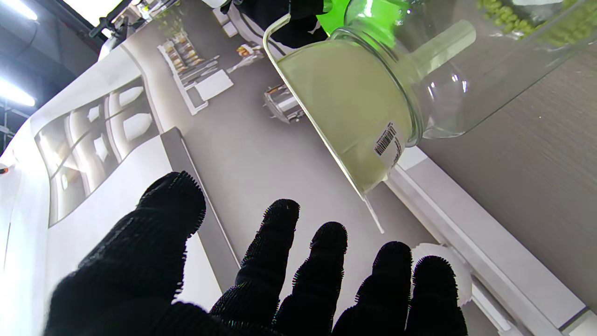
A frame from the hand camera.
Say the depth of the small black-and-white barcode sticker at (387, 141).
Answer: 143 mm.
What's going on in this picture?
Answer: A black, fabric-covered robot hand reaches over a grey surface with a clear container and a pale green piece bearing a barcode sticker nearby, while white furniture and bright lights appear in the background.
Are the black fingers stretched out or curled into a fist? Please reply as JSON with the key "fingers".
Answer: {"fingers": "stretched out"}
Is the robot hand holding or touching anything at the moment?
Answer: It doesn't appear to be holding or touching anything.
